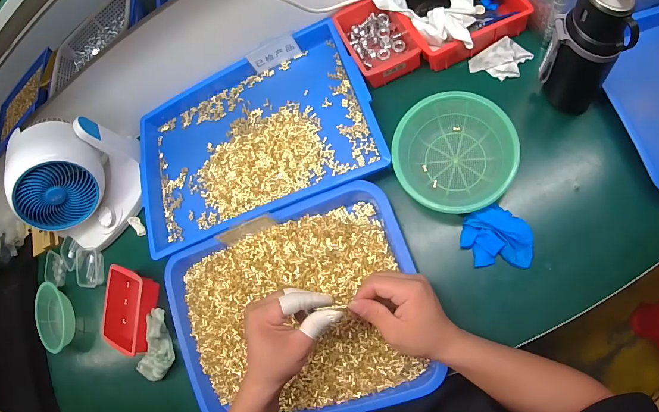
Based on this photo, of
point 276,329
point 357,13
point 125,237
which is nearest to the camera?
point 276,329

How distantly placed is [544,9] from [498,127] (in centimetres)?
20.6

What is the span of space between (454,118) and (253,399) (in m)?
0.453

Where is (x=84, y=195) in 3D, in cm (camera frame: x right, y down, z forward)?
(-43.4, -0.2, 54.0)

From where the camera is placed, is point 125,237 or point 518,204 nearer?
point 518,204

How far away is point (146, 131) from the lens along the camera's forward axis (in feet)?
2.102

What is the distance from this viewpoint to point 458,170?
1.574 ft

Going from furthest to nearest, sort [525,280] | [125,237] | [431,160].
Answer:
[125,237], [431,160], [525,280]

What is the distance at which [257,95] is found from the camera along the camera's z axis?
61.3 cm

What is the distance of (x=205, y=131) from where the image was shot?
0.629 metres

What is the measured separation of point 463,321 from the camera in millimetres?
450

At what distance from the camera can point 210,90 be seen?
637mm

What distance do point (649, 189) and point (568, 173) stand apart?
5.32 inches

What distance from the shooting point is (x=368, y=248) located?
483 mm

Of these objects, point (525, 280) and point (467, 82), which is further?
point (467, 82)

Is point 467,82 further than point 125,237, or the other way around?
point 125,237

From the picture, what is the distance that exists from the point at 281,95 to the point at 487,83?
0.339 metres

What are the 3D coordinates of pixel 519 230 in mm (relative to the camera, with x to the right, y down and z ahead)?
(239, 37, 421)

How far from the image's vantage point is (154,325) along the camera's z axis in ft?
1.739

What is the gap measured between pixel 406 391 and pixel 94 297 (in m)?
0.645

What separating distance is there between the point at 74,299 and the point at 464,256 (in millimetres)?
801

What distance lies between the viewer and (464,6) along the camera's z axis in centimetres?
48.4

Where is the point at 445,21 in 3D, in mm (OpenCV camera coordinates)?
(167, -269, 465)
